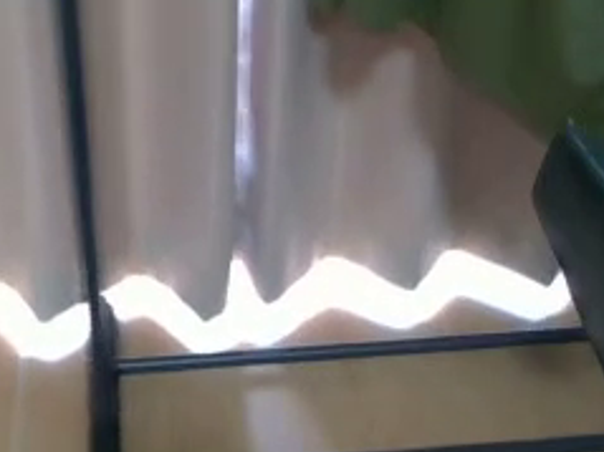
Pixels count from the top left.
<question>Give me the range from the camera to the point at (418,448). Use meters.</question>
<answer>0.988 meters</answer>
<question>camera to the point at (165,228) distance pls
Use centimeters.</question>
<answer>104.2 centimeters</answer>
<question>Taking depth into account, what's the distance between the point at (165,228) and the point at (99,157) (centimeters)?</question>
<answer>13.0 centimeters</answer>
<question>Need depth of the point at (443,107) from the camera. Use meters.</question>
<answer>0.994 meters</answer>
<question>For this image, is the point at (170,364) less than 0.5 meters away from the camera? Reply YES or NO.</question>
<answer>NO</answer>
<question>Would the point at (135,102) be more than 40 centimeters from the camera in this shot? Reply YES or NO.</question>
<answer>YES</answer>
